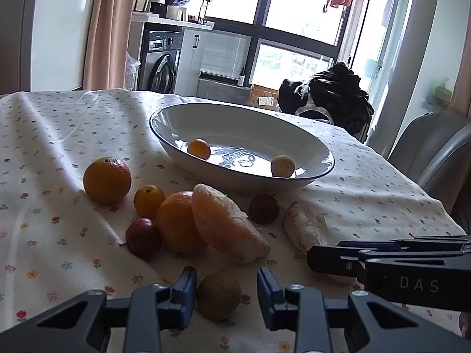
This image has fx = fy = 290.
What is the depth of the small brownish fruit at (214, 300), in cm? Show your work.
Actual size ≈ 2.9 cm
Edges: (205, 317), (230, 273)
Size in pixels = sqrt((230 - 205)^2 + (317 - 273)^2) = 51 px
Distance = focal length * actual size / size in pixels = 290 * 2.9 / 51 = 16.5 cm
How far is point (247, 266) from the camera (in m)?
0.199
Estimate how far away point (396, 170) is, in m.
0.455
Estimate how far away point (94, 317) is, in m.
0.074
